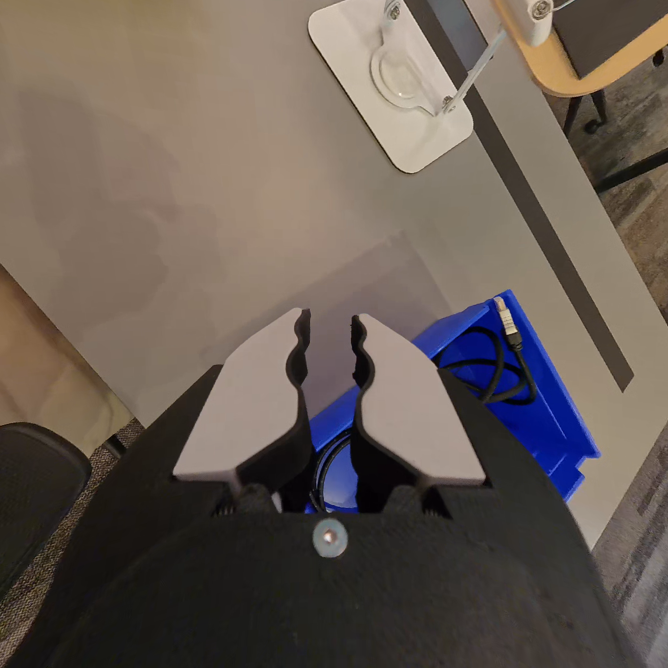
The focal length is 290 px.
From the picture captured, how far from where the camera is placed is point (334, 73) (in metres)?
0.368

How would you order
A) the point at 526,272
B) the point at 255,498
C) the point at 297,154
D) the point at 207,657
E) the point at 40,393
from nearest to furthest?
the point at 207,657 < the point at 255,498 < the point at 40,393 < the point at 297,154 < the point at 526,272

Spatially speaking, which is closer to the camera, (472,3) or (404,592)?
(404,592)

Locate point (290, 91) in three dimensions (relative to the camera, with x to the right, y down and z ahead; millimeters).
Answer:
(-53, -287, 349)

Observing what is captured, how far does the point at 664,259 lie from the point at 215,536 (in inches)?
108.96

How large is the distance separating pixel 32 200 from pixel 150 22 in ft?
0.733

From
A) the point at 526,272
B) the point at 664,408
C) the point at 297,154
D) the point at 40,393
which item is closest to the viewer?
the point at 40,393

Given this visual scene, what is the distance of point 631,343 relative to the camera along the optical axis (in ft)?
1.701

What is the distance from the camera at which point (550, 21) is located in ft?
0.780

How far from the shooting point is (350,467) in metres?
0.327

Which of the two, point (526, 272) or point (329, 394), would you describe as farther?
point (526, 272)

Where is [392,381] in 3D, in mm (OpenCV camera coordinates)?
(17, 14, 88)

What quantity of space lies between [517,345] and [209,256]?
0.326 m

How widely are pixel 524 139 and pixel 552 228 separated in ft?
0.486

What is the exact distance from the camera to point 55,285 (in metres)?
0.255

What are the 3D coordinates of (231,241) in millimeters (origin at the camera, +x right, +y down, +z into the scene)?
(-110, -98, 310)

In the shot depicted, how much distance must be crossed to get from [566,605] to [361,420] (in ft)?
0.151

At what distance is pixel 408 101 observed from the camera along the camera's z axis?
396 mm

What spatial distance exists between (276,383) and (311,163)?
34.3cm

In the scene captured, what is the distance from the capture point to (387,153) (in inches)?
15.10

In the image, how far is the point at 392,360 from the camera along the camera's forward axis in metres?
0.096

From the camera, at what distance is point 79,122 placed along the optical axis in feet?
0.896

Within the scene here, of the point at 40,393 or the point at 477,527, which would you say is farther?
the point at 40,393
